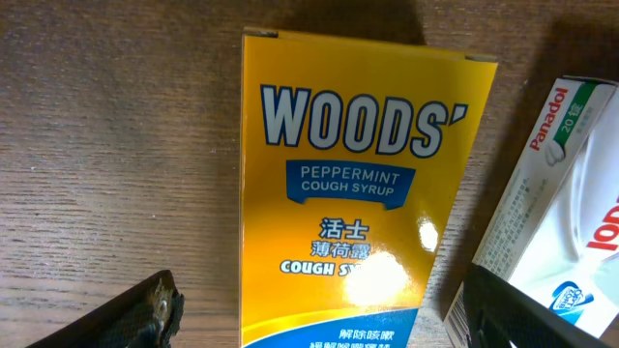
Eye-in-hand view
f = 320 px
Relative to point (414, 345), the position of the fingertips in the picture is higher.
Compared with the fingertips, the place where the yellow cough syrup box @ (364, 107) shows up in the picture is higher.
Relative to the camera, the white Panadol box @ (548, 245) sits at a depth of 4.3 in.
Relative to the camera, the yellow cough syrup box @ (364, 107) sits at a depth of 2.8 in.
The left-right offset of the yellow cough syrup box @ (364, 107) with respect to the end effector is 0.5 in right.
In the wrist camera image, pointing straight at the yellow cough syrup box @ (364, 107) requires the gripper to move up.
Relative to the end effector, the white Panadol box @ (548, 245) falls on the right.
